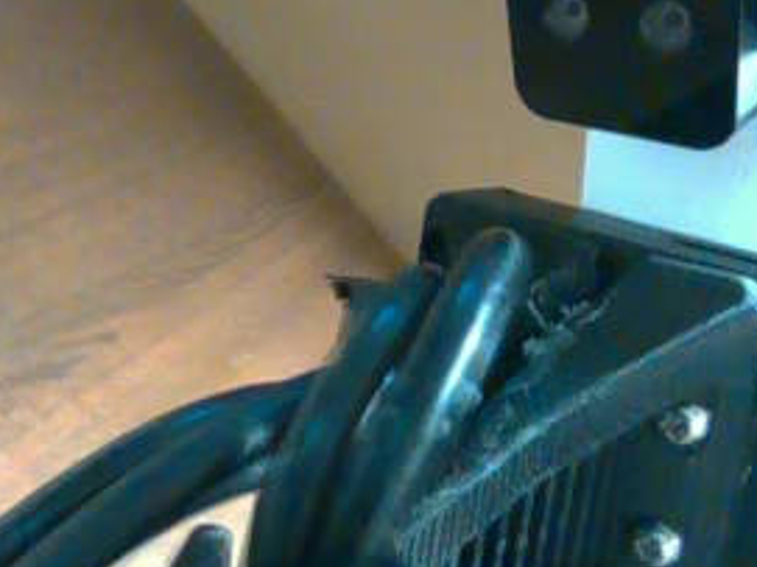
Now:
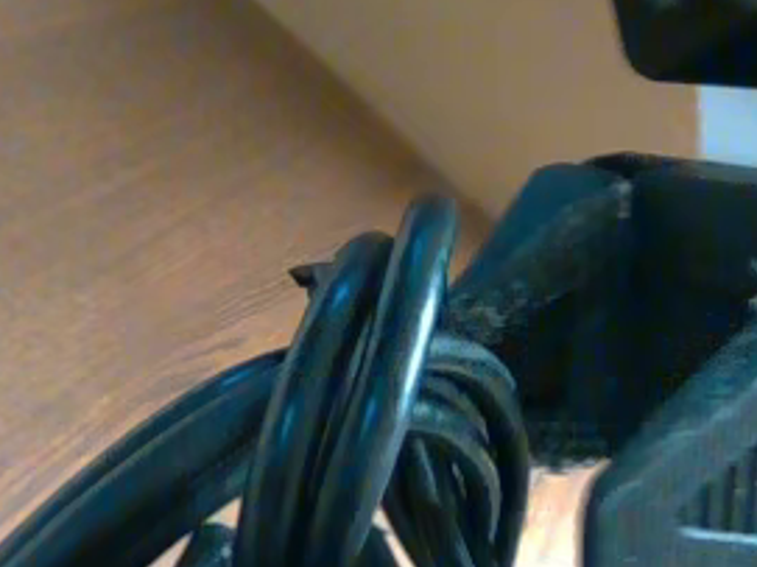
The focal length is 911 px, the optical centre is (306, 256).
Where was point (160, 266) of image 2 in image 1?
[40, 249]
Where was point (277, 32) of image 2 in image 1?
[196, 25]
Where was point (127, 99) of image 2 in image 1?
[27, 73]
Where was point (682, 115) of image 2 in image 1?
[572, 159]
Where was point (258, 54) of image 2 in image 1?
[172, 45]
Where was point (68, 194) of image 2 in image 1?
out of view
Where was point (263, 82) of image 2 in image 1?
[174, 74]
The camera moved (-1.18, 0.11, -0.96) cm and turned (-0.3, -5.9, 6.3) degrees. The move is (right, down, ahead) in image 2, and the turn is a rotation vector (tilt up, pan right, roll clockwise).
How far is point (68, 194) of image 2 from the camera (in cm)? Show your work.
Match in image 1: out of view, so can't triangulate
Depth ≈ 58.4 cm
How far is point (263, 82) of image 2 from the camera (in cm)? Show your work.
Match in image 1: (174, 74)
Lens distortion: small
Corrected for the turn = (174, 74) rotated by (0.3, 5.9, -6.3) degrees = (249, 81)
Parallax in x = 249 - 263 = -14 px
Pixels from centre = 249 - 306 = -57 px
Depth = (focal length · move right - pixels from centre · move ahead) / parallax = (911 · (-1.18) - (-57) · (-0.96)) / (-14) = (-1074.98 - 54.72) / (-14) = -1129.7 / (-14) = 80.7 cm
